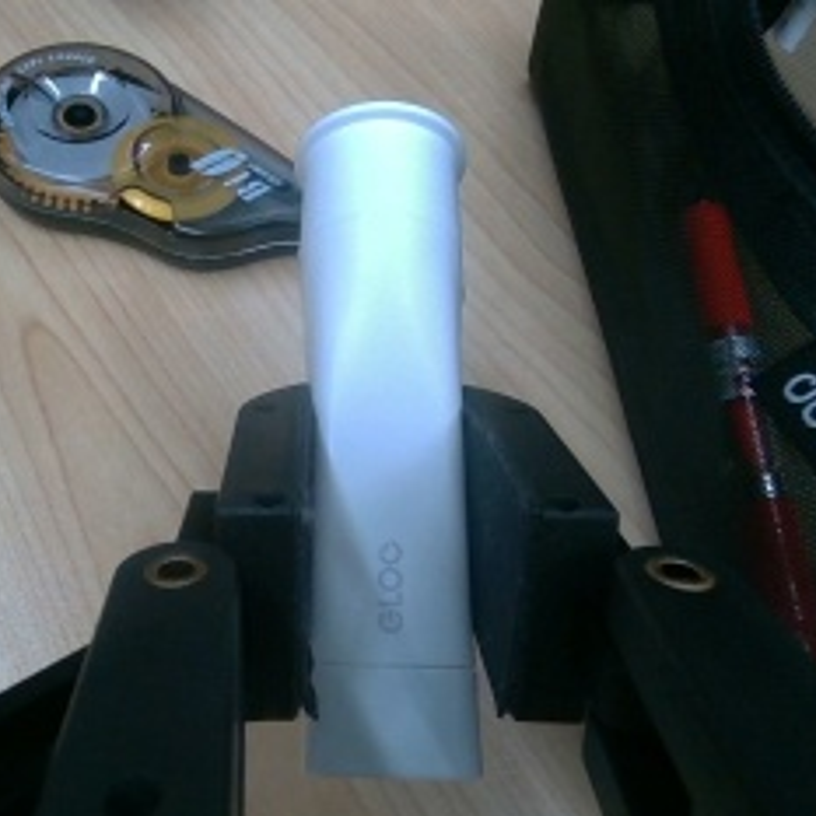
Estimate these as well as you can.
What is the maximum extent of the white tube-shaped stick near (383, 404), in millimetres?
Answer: 95mm
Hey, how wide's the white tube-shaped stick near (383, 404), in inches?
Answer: 0.7in
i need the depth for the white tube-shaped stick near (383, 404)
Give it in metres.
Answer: 0.098m
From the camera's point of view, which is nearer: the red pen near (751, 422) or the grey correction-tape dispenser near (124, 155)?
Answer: the red pen
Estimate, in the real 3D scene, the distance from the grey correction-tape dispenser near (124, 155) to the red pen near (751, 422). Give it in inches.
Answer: 5.4in
